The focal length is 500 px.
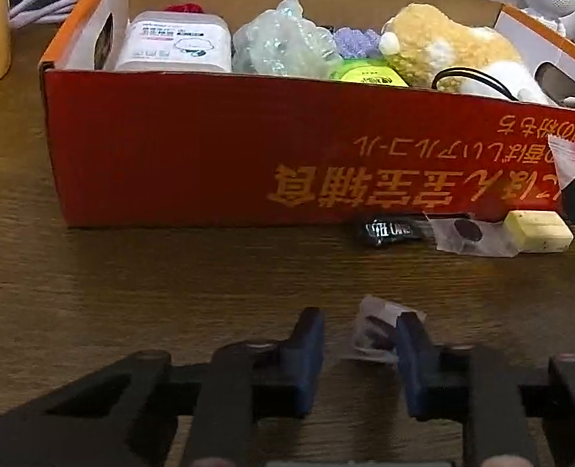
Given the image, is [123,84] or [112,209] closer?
[123,84]

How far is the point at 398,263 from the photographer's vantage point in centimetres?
21.2

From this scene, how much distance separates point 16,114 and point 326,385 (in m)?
0.231

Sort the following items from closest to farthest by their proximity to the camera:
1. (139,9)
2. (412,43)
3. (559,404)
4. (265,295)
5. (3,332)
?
(559,404) < (3,332) < (265,295) < (412,43) < (139,9)

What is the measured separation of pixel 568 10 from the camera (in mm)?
492

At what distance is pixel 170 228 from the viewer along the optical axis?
209 mm

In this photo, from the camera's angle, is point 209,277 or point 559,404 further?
point 209,277

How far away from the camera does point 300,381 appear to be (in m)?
0.099

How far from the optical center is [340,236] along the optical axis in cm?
22.0

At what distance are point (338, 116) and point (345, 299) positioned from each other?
69 millimetres

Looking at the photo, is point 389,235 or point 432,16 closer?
point 389,235

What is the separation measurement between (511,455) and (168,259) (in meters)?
0.158

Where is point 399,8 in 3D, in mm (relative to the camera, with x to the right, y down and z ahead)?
(88, -185, 378)

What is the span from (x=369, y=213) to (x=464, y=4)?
27.4 cm

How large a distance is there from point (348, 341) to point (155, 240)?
0.285 ft

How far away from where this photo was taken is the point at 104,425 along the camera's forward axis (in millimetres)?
73

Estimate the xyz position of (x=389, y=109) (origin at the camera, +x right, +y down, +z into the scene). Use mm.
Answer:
(38, -47, 184)

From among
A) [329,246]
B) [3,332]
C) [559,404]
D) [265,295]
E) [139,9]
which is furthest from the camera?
[139,9]

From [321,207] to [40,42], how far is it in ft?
0.920

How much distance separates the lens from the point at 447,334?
0.184 metres

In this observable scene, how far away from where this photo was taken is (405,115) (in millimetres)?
187

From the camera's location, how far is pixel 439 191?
0.219 m

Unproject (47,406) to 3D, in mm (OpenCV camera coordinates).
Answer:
(-43, 30, 78)
